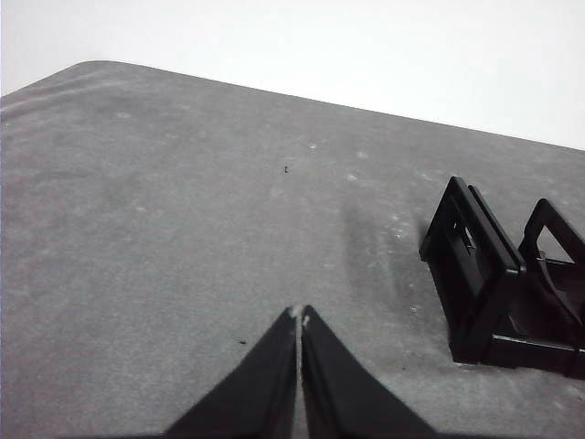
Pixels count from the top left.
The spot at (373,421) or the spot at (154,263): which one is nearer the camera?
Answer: The spot at (373,421).
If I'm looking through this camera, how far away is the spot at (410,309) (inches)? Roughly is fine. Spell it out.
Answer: Twelve inches.
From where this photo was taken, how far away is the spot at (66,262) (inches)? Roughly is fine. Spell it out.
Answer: Eleven inches.
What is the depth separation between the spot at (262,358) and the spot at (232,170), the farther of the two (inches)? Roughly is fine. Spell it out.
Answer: Fourteen inches.
